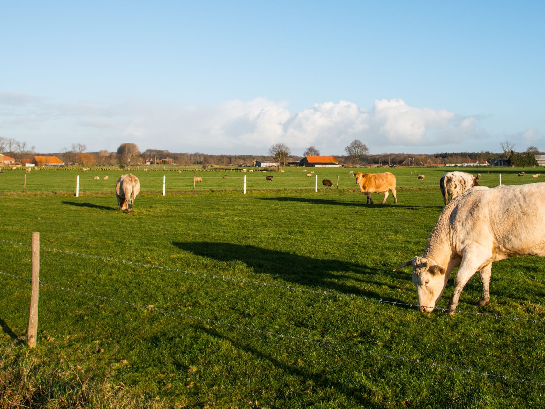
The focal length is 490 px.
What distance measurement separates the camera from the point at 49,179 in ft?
187

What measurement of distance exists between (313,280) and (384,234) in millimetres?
6016

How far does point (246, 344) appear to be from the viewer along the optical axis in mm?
5979

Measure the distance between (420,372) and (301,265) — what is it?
537cm

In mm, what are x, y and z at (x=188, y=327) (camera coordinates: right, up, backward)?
(-1106, -1631, -6649)

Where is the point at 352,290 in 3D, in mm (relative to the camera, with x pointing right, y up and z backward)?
(1362, -1454, -8244)

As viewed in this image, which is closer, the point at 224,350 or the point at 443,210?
the point at 224,350

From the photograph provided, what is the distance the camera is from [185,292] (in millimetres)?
8365

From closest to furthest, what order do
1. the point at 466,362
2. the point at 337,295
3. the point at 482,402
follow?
the point at 482,402
the point at 466,362
the point at 337,295

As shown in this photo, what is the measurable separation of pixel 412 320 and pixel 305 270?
348 cm

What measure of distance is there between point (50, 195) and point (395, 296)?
28.3m

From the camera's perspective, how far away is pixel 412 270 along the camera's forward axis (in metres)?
7.40

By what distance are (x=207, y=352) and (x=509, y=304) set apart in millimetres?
4512

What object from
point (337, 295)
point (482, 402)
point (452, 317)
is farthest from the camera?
point (337, 295)

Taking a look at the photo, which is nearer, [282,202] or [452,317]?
[452,317]

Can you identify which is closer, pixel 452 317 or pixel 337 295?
pixel 452 317

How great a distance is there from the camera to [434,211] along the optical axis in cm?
2088

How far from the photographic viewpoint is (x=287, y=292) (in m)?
8.10

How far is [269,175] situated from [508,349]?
61.9m

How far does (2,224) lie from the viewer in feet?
58.5

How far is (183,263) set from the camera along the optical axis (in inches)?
430

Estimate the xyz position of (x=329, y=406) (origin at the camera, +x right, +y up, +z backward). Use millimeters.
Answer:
(522, -1826, -4425)

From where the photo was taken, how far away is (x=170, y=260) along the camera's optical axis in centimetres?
1117
